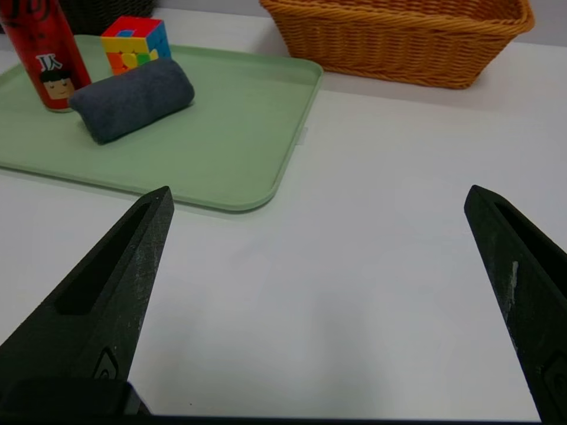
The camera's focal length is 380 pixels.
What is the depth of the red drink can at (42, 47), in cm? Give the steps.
Physical span: about 5.5 cm
Opposite edges: (21, 59), (71, 32)
Span in the image = sqrt((71 - 21)^2 + (59 - 32)^2) = 57 px
Depth = focal length * physical span / span in the image = 380 * 5.5 / 57 = 36.7 cm
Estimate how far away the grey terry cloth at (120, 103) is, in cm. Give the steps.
Physical span: about 11.2 cm
Opposite edges: (83, 120), (185, 74)
Span in the image = sqrt((185 - 83)^2 + (120 - 74)^2) = 112 px
Depth = focal length * physical span / span in the image = 380 * 11.2 / 112 = 38.0 cm
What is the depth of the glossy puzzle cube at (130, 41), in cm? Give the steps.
Physical span: about 7.4 cm
Opposite edges: (104, 50), (165, 30)
Span in the image = sqrt((165 - 104)^2 + (50 - 30)^2) = 64 px
Depth = focal length * physical span / span in the image = 380 * 7.4 / 64 = 43.9 cm
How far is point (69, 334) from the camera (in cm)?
6.8
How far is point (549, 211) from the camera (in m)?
0.315
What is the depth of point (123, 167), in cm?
35.8
